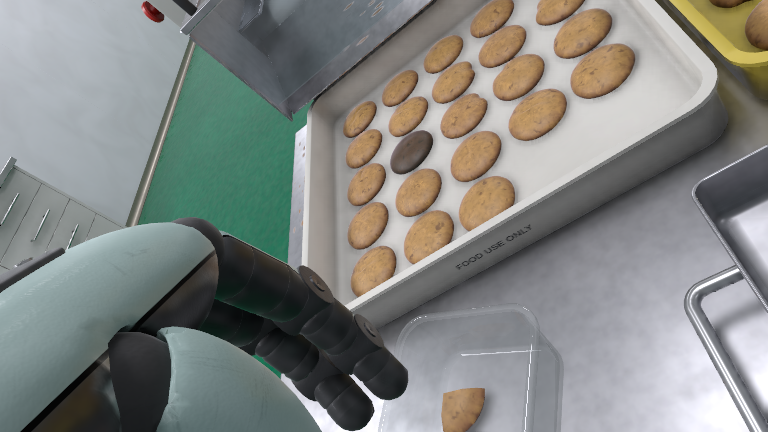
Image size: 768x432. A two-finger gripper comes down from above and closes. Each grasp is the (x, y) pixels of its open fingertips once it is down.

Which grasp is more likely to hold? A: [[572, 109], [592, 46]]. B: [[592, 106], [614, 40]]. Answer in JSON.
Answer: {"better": "B", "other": "slips"}

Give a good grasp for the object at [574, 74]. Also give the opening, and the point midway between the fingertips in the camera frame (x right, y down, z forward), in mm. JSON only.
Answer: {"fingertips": [[593, 105], [612, 41]], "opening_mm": 81, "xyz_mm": [217, -142, 570]}

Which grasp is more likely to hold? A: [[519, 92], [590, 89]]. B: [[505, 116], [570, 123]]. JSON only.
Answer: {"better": "B", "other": "slips"}

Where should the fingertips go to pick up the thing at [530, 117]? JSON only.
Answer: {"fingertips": [[507, 118], [571, 115]]}

